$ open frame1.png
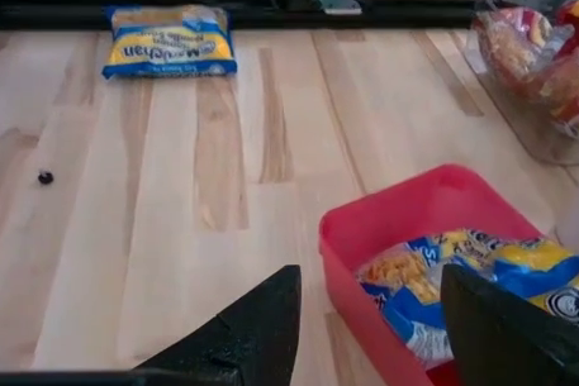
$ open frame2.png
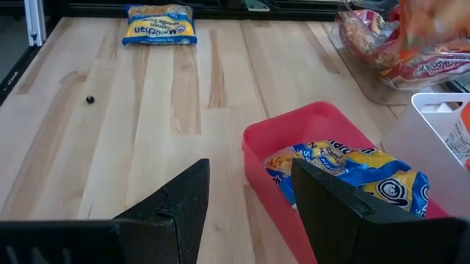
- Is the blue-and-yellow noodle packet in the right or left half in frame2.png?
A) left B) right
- A) left
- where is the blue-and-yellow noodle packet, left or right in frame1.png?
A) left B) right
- A) left
